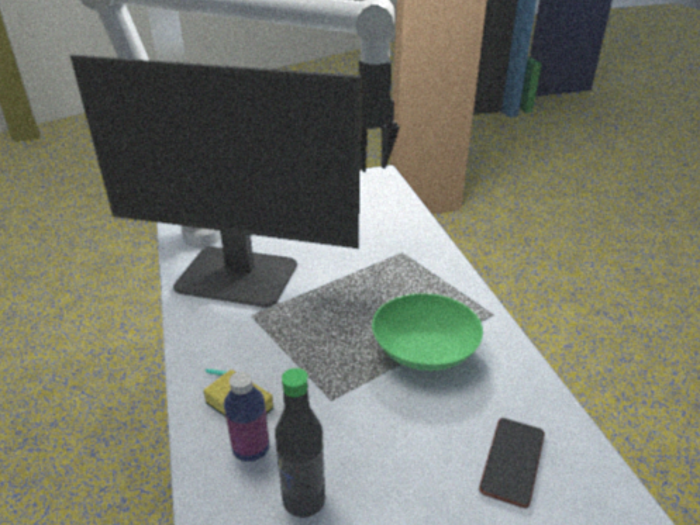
Operator: Would the bottle at pixel (247, 418) be more than 1000 millimetres from the camera in this shot?
Robot: no
Operator: Compute the depth of the monitor at pixel (228, 161) in camera coordinates.
Robot: The camera is 1105 millimetres from the monitor at pixel (228, 161).
Operator: Does the bowl at pixel (427, 331) appear deeper in the image than the spot at (148, 287)?
Robot: no
Operator: Need the closer of the spot at (237, 256) and the spot at (217, 407) to the camera.
Robot: The spot at (217, 407).
Operator: Which is farther from the spot the photo was taken from, the spot at (13, 286) or the spot at (286, 221)?
Robot: the spot at (13, 286)
Operator: How far back from the lens is the spot at (392, 107)?
Robot: About 1196 millimetres from the camera.
Operator: So how far away from us is the spot at (217, 194) in this picture?
Robot: It's about 1151 millimetres away.
